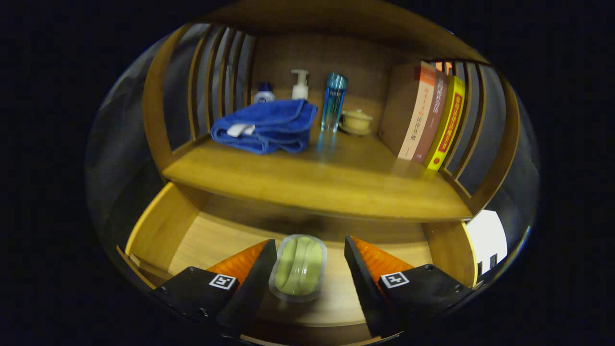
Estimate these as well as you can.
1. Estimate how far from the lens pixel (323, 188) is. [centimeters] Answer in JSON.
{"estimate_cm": 20}
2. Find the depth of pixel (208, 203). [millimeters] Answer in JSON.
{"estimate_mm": 277}
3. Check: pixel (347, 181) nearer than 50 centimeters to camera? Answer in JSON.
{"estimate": true}
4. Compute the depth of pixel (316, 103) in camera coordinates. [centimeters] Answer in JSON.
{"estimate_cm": 41}
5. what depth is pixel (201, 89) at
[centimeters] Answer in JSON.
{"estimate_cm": 21}
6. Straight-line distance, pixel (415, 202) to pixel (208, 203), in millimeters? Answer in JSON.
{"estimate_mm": 380}
